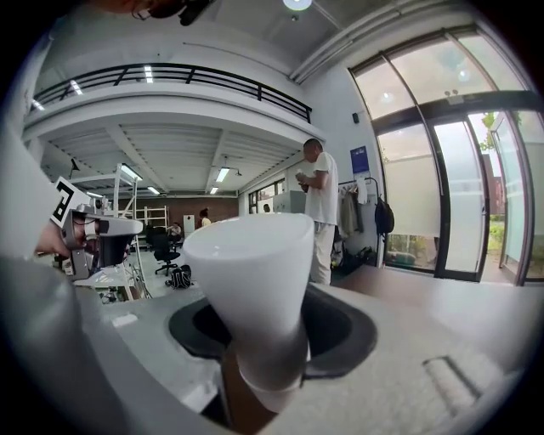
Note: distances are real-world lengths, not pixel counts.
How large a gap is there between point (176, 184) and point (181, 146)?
9.839ft

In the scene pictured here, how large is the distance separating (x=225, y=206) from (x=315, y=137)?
493.6 centimetres

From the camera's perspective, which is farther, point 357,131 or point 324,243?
point 357,131

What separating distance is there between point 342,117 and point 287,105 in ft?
3.668

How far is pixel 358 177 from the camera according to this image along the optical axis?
1836mm

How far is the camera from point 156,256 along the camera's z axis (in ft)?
7.916

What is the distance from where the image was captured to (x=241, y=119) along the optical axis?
4.815 feet

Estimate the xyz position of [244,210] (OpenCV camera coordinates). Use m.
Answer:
(-1.278, -0.422, 5.428)

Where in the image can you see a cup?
(251,281)

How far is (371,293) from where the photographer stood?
12.21 inches

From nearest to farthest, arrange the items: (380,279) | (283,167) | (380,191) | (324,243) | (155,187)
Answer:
1. (380,279)
2. (324,243)
3. (380,191)
4. (283,167)
5. (155,187)

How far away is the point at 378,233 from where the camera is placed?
4.759 feet

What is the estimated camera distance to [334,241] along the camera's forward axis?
194.0 cm

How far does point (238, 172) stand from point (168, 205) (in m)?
3.982

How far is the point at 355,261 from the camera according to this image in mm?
1716

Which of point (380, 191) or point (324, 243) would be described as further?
point (380, 191)

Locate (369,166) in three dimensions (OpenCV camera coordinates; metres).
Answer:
(1.484, -0.833, 1.667)

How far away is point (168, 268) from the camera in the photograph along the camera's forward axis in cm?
252.9
